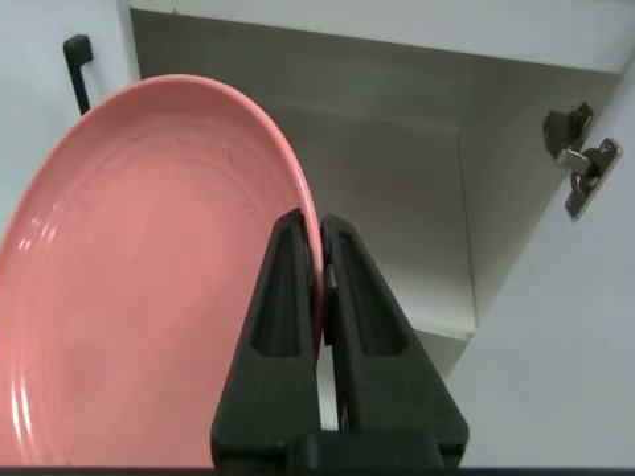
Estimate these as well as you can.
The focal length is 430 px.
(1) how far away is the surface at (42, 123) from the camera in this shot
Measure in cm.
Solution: 40.7 cm.
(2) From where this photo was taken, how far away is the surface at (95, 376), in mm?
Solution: 168 mm.
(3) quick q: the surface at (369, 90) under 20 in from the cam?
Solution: No.
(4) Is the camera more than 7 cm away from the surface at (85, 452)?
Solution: Yes.
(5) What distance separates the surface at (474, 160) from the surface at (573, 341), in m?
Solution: 0.417 m.
